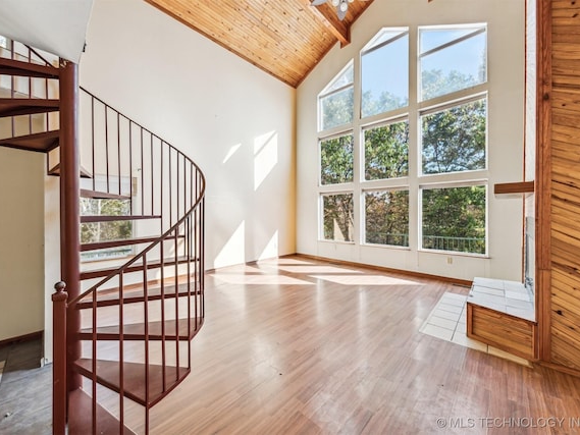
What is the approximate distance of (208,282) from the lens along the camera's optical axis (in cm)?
490

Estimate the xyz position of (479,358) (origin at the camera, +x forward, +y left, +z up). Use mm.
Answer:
(2387, -1794, -1328)

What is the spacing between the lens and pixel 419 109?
5140mm

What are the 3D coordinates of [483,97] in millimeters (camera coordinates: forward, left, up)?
(4450, -3415, 2112)

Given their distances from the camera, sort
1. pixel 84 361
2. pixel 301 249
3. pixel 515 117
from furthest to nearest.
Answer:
pixel 301 249 > pixel 515 117 > pixel 84 361

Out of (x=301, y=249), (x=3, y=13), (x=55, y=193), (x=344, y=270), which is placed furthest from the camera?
(x=301, y=249)

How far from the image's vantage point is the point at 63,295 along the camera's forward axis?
5.20 feet

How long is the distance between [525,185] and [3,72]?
179 inches

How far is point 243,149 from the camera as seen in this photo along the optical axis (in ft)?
20.6

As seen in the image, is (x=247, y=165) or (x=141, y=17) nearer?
(x=141, y=17)

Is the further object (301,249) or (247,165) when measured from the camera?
(301,249)

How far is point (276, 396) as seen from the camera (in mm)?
1942

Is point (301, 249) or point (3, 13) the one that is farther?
point (301, 249)

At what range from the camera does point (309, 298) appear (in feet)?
13.2

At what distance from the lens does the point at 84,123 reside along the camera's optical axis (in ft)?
12.9

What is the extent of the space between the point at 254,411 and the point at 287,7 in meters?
6.78

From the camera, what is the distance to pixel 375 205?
598 centimetres

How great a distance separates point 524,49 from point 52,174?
649 cm

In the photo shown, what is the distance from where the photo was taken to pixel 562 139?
7.07 feet

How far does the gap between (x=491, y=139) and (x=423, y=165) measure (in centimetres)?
116

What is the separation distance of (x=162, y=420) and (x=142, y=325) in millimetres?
706

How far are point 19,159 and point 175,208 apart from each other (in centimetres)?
221

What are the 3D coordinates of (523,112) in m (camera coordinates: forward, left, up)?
(3.98, -3.69, 1.65)
